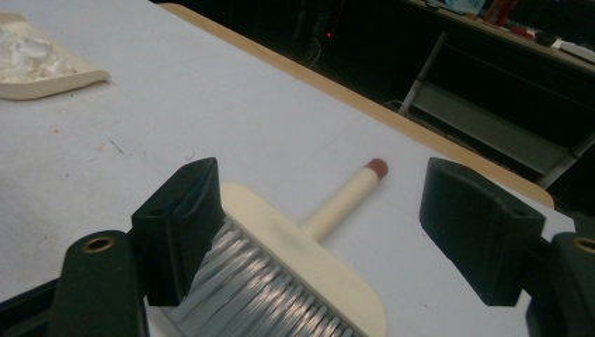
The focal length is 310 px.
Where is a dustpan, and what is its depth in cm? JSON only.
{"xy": [42, 63], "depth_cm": 30.6}
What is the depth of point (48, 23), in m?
0.412
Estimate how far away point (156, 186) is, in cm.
25.0
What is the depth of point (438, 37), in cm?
143.6
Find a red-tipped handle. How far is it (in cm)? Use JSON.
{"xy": [344, 195], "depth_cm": 27.7}
